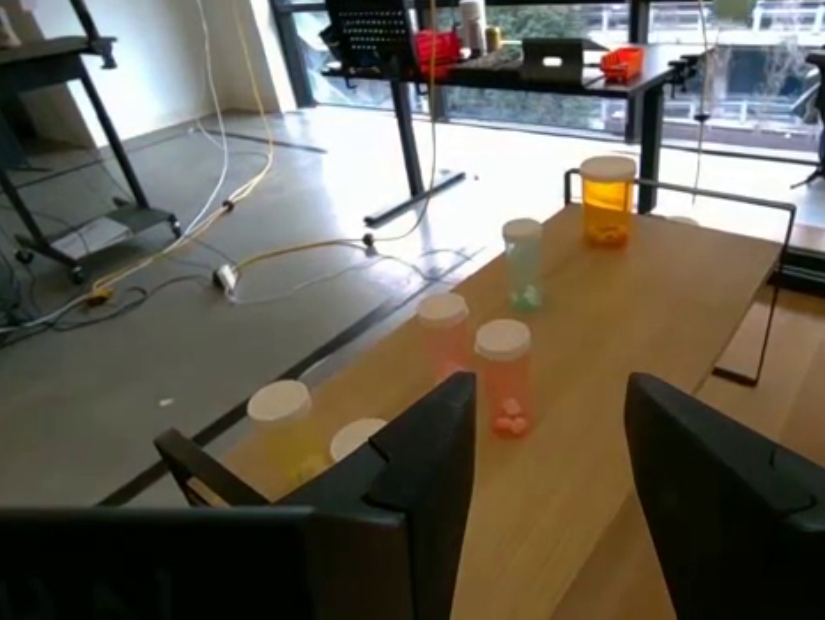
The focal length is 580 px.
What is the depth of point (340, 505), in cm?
6.0
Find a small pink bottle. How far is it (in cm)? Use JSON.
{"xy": [501, 335], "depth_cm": 29.5}
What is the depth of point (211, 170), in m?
4.01
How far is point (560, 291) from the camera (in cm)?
44.0
